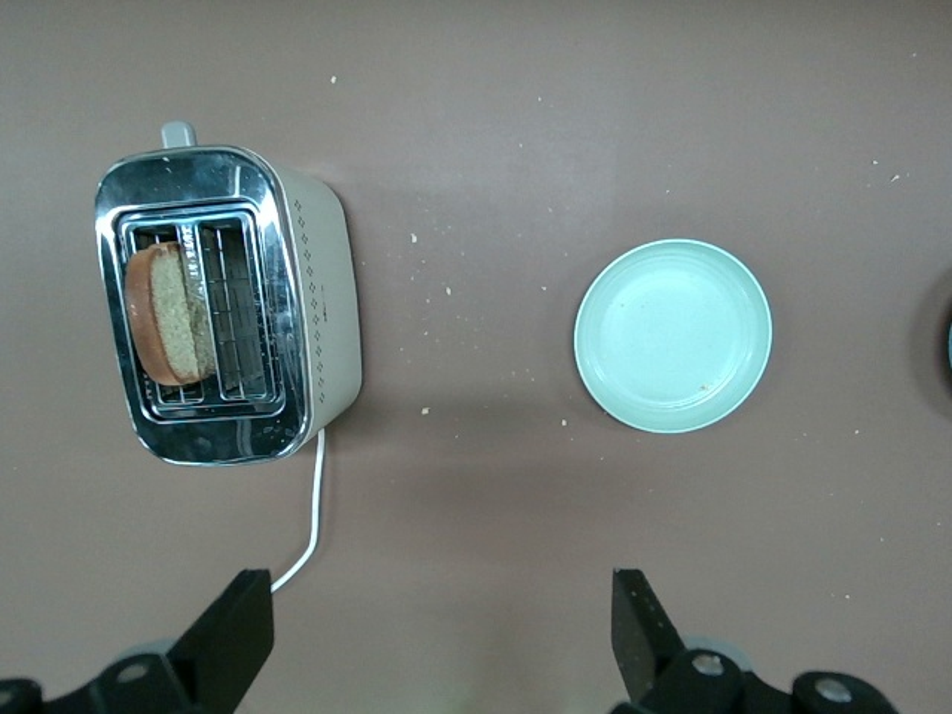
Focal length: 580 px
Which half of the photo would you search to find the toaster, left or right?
left
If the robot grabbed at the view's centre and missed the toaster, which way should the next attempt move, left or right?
left
